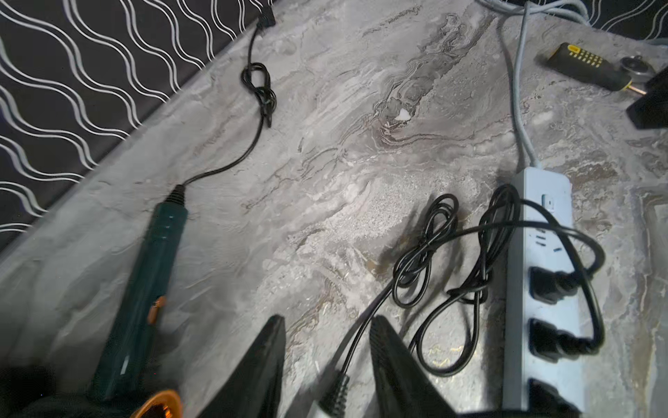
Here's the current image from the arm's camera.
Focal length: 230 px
Out of the spot at (x=317, y=77) and the dark green blow dryer @ (x=144, y=282), the one further from the camera is the spot at (x=317, y=77).
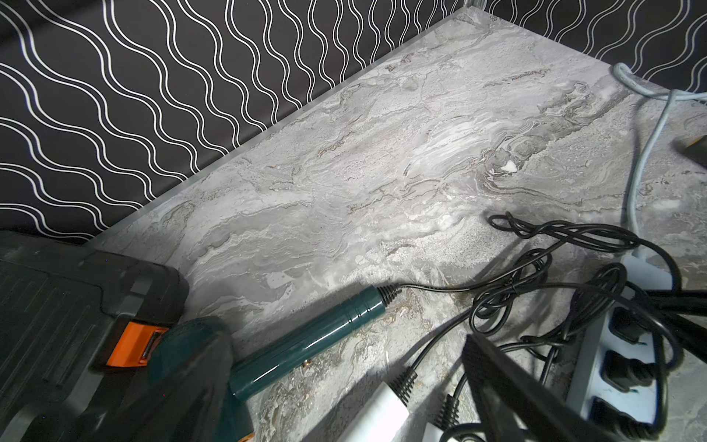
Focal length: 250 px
Out of the spot at (x=556, y=239) and the green dryer @ (x=306, y=341), the one further from the camera is the spot at (x=556, y=239).
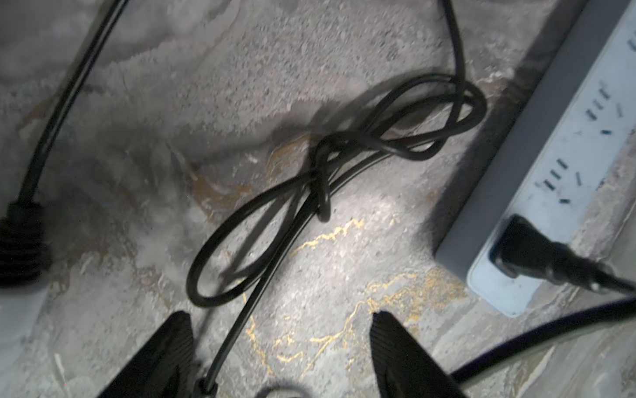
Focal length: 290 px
Out of the spot at (x=452, y=77) and the spot at (x=13, y=218), the one further from the camera is the spot at (x=452, y=77).
